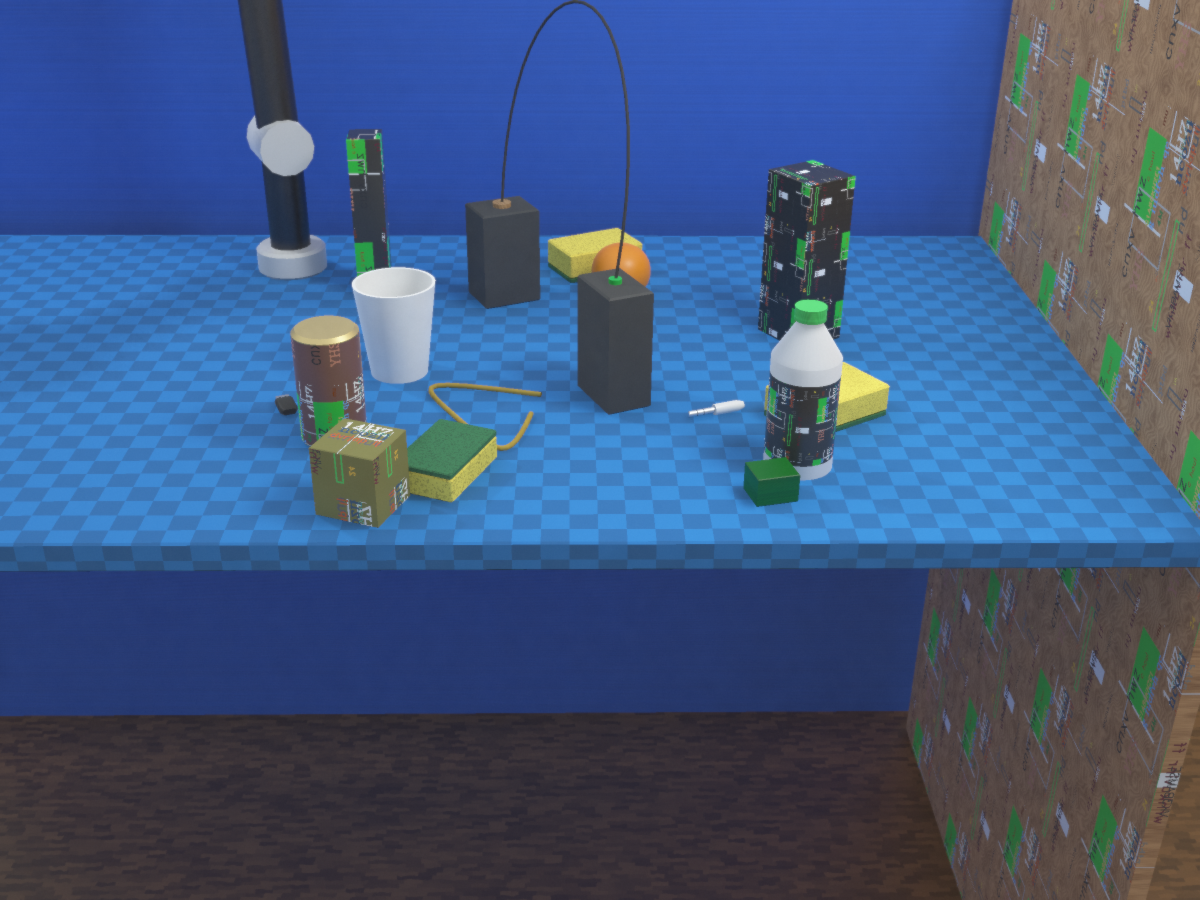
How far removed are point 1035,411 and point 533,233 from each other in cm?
62.6

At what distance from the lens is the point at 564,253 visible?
1.765 m

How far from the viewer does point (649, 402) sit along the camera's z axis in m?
1.456

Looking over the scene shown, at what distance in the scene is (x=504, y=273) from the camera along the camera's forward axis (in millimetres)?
1679

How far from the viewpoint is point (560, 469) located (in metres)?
1.339

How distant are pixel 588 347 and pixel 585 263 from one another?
1.121 ft

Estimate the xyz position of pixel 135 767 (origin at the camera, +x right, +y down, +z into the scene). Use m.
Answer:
(-0.773, 0.528, 2.279)

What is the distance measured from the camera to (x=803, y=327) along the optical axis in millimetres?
1272

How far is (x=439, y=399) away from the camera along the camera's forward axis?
1459mm

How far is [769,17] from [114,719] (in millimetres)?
1598

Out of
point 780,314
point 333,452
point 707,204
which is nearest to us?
point 333,452

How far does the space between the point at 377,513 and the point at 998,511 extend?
573mm

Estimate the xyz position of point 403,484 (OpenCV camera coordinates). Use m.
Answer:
(-0.183, 0.032, 1.273)

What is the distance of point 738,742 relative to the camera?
7.698 feet

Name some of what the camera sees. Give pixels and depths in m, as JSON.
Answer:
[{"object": "box", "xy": [360, 472], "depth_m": 1.217}, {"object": "cup", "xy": [396, 321], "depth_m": 1.459}]

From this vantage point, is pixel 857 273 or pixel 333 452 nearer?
pixel 333 452

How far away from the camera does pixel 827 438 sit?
1311mm

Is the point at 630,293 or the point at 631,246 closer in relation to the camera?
the point at 630,293
